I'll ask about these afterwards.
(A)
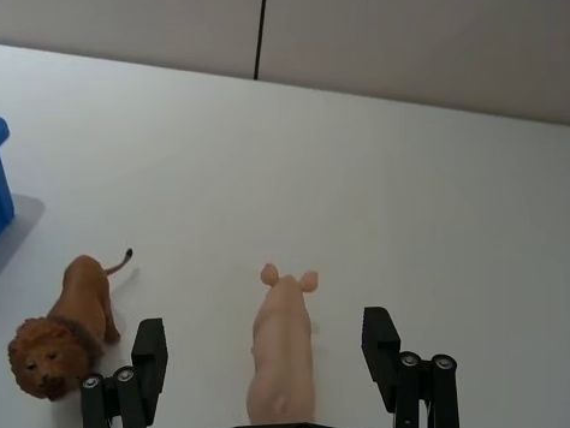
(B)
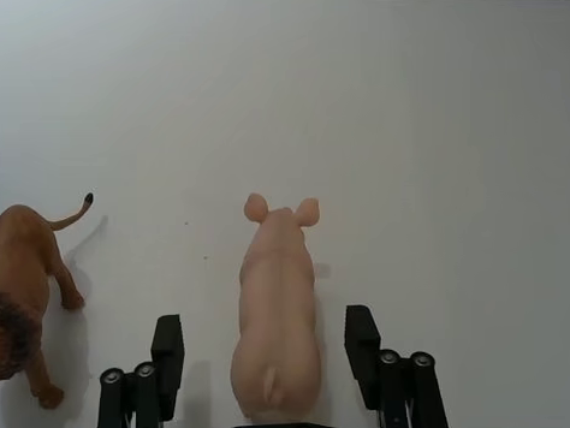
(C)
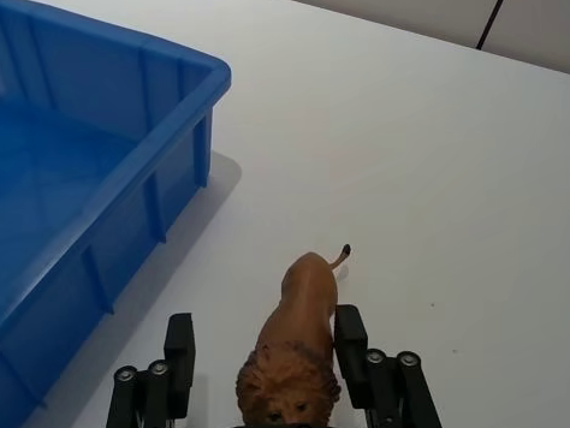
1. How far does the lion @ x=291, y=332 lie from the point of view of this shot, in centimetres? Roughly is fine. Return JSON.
{"value_cm": 16}
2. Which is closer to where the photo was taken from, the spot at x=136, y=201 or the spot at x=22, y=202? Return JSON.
{"value": "spot at x=136, y=201"}
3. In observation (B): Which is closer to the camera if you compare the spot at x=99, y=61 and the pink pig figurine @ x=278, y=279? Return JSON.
{"value": "pink pig figurine @ x=278, y=279"}
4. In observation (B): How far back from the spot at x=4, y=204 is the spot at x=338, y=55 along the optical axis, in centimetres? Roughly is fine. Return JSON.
{"value_cm": 11}
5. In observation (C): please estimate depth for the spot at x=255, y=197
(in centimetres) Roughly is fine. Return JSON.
{"value_cm": 27}
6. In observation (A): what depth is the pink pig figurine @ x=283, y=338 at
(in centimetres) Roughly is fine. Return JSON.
{"value_cm": 21}
